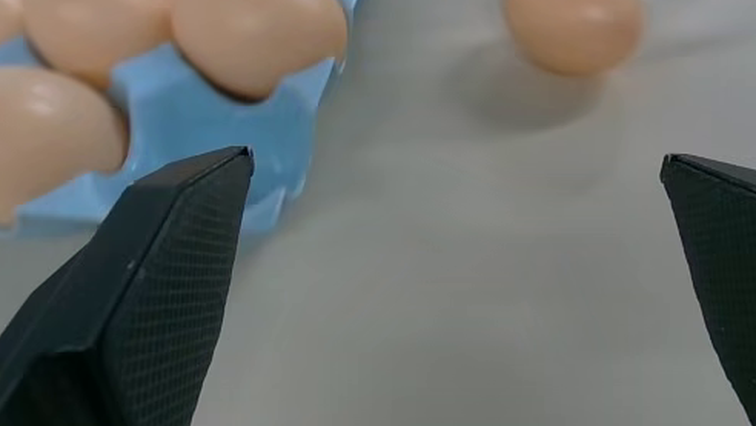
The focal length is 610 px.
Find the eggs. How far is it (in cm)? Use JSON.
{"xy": [572, 11], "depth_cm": 16.7}
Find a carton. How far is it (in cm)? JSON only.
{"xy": [209, 122], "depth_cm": 14.7}
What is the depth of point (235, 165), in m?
0.09
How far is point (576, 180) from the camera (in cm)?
15.4
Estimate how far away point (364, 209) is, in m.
0.15
